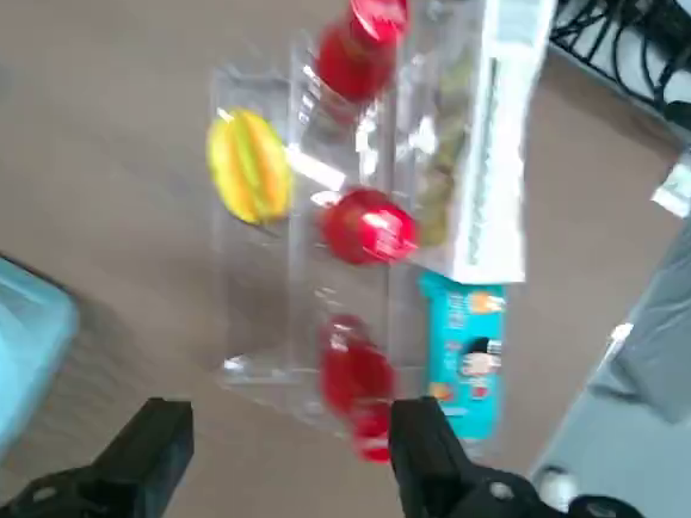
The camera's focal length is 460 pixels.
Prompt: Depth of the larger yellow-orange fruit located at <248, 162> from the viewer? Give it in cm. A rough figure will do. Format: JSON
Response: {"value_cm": 40}

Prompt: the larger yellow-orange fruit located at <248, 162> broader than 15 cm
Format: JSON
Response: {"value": false}

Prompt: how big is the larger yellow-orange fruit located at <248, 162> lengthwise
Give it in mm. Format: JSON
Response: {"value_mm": 104}

